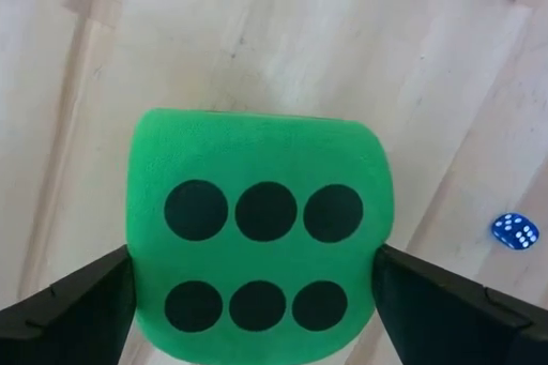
If the green die at (260,188) gets picked up only if it is not farther from the camera than the tiny blue die at (515,230), does the green die at (260,188) get picked up?
[a] yes
[b] no
Answer: [a]
Someone named the side of the green die at (260,188) that the tiny blue die at (515,230) is on and got it wrong. Which side did they name, left or right?
[a] left
[b] right
Answer: [a]
If a cord tied at the lens exactly reached the green die at (260,188), would it be too short for the tiny blue die at (515,230)?
[a] no
[b] yes
Answer: [b]
On a centred gripper, which side is a bumper pad against the tiny blue die at (515,230) least needed, left or right?
[a] right
[b] left
Answer: [b]
